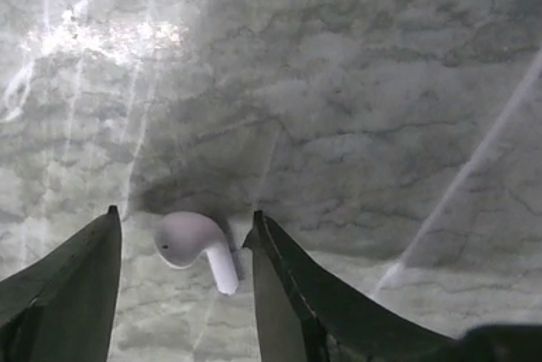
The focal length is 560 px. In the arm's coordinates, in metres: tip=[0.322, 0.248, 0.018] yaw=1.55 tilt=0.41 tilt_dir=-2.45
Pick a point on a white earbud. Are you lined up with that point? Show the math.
White earbud: at (187, 235)
Spot straight below the gripper: (185, 227)
Gap right in the image ≈ 0.002 m
Gap up in the image ≈ 0.000 m
Image right, in the arm's axes = (cos(yaw), sin(yaw)) = (cos(1.55), sin(1.55)) = (0.021, 1.000)
Image up, in the arm's axes = (-sin(yaw), cos(yaw)) = (-1.000, 0.021)
Move = gap right * image right + gap up * image up = 0.002 * (0.021, 1.000) + 0.000 * (-1.000, 0.021) = (0.000, 0.002) m
Goal = tip + move = (0.322, 0.248) + (0.000, 0.002) = (0.322, 0.250) m
Distance to move = sqrt(0.000^2 + 0.002^2) = 0.002 m
Lined up (within 0.02 m)? 0.002 < 0.02, so yes
